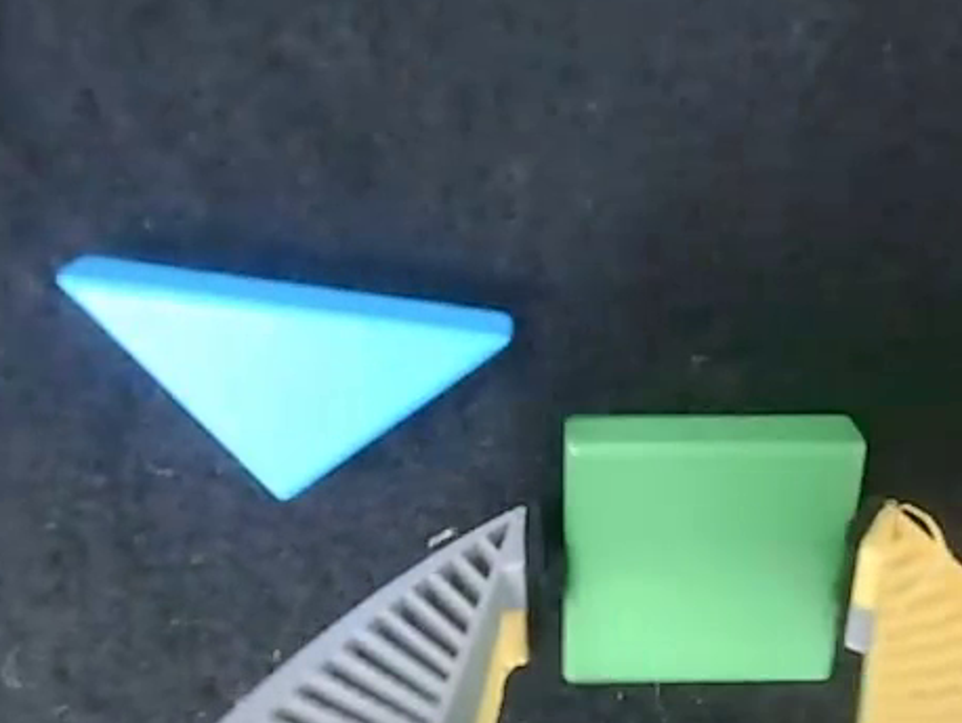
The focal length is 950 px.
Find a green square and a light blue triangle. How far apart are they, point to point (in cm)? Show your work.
Green square: at (708, 549), depth: about 11.2 cm
Light blue triangle: at (284, 354), depth: about 10.0 cm
Offset in the image plane: about 5.1 cm
Depth offset = 11.2 - 10.0 = 1.2 cm
Distance = sqrt(offset in the image plane^2 + depth offset^2) = sqrt(5.1^2 + 1.2^2) = 5.2 cm
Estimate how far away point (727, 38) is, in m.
0.093
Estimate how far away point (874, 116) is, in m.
0.097
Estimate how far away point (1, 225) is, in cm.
10.1
